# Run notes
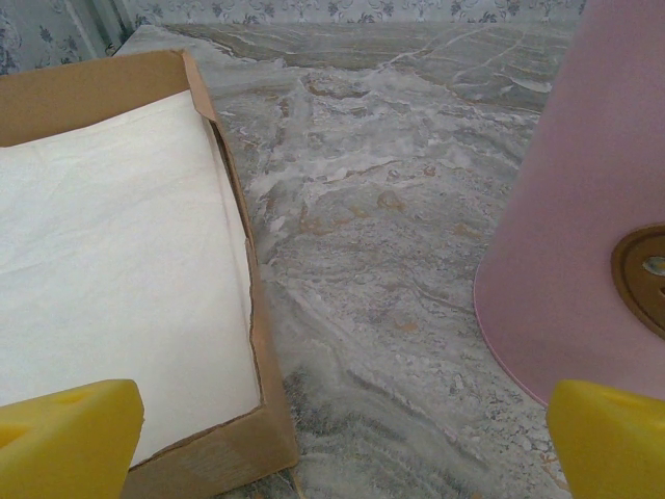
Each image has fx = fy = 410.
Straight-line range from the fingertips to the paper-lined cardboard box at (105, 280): 12.5 centimeters.
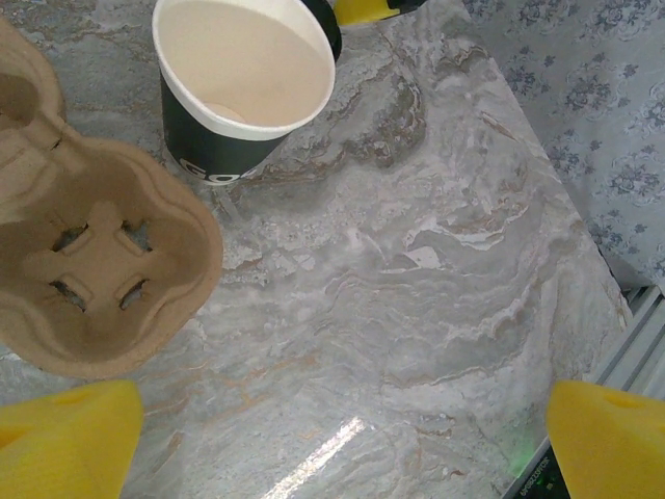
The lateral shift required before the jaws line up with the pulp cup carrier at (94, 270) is 13.9 centimeters left.
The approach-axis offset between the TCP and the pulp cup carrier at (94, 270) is 13.0 centimeters.
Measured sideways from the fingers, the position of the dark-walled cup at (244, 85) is 6.2 centimeters left.
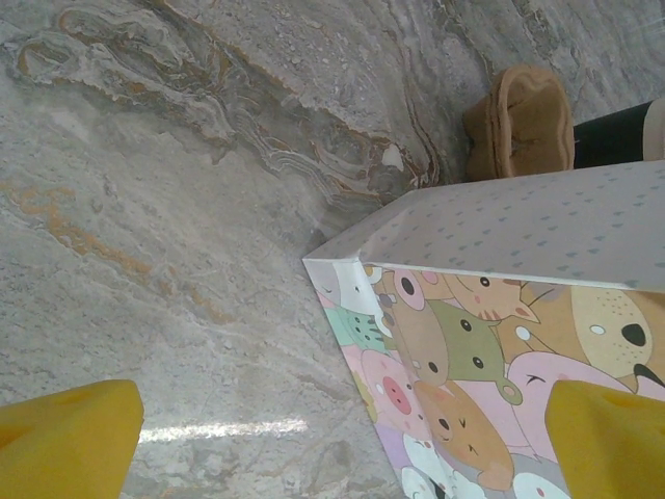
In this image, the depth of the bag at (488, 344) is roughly 16.6 centimeters.
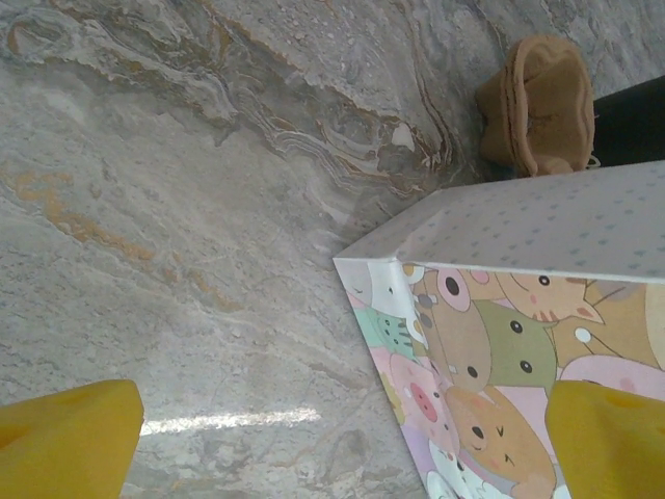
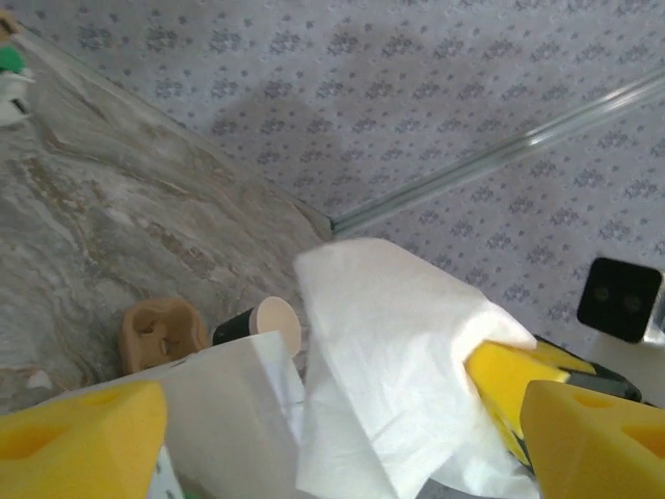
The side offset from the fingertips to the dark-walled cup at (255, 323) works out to 11.0 centimeters left.
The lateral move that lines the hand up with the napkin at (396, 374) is 2.3 centimeters right.
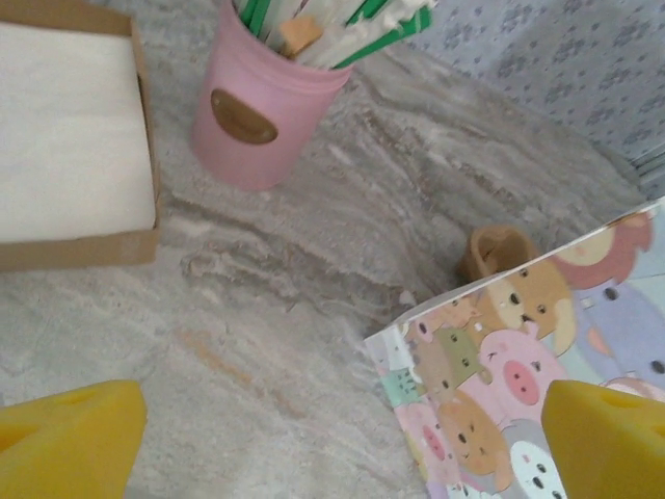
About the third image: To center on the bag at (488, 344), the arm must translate right.
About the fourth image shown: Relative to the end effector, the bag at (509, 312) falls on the right.
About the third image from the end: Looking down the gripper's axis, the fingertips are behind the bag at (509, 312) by 6.5 centimeters.
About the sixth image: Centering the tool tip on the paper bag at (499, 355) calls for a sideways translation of 9.8 centimeters right.
